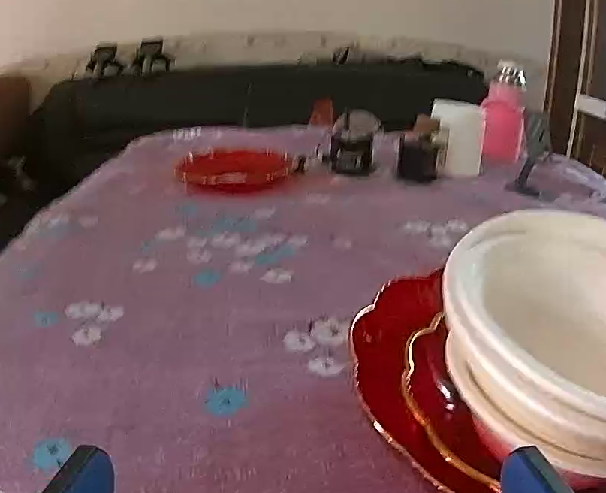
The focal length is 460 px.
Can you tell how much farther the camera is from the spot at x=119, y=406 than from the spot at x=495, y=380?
79 mm
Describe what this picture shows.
A table with a flowered cloth holds stacked bowls and plates in the right foreground, with another dish, some jars, a bottle and other items towards the far end, and a dark sofa behind it.
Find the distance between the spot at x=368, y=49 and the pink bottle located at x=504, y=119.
1239 mm
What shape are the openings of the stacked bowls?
Round
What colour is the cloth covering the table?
Purple, with white and blue flowers
